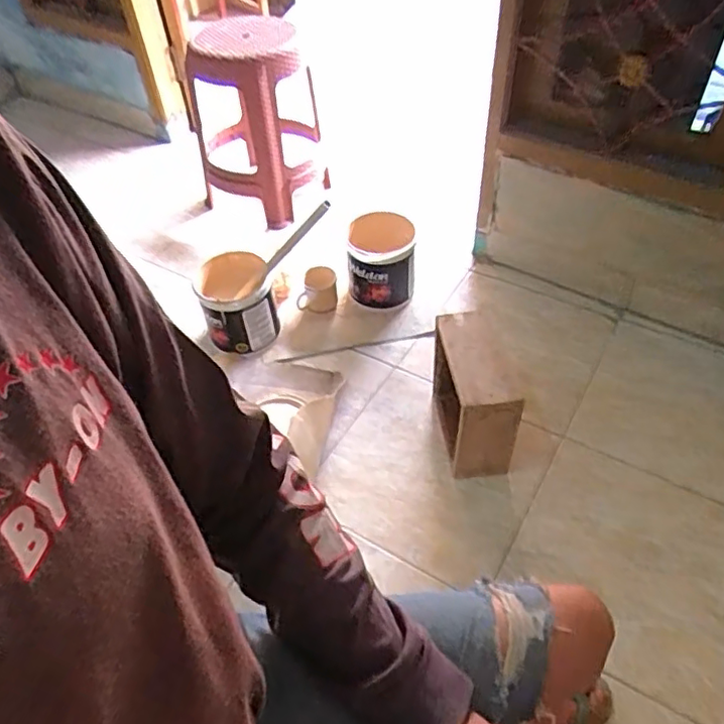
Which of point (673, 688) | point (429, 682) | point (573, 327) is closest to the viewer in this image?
point (429, 682)

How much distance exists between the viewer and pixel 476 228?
1647 millimetres

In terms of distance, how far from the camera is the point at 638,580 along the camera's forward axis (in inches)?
41.64

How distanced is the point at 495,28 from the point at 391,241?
48.5cm

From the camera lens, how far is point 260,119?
157.8cm

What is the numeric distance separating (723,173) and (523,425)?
2.003ft

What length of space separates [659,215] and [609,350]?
12.00 inches

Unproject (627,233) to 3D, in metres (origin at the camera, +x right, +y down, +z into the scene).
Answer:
(0.578, -0.280, 1.347)

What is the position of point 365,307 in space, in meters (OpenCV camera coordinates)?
(0.009, -0.134, 1.507)

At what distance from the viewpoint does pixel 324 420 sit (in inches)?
48.64

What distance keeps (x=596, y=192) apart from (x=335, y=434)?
75.0cm

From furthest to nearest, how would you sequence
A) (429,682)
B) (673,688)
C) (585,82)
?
(585,82), (673,688), (429,682)

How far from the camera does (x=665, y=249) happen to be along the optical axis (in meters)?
1.342

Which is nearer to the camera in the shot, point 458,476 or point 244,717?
point 244,717

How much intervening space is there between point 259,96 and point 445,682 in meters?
1.411

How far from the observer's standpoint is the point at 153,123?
6.933 ft

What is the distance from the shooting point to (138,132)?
214.5 cm

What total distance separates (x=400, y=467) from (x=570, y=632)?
736 millimetres

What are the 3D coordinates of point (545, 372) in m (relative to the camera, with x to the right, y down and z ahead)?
(0.392, 0.023, 1.326)

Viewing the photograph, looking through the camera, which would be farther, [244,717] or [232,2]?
[232,2]

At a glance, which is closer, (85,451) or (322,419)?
(85,451)

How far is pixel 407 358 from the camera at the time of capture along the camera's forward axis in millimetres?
1443

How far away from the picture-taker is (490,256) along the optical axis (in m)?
1.642
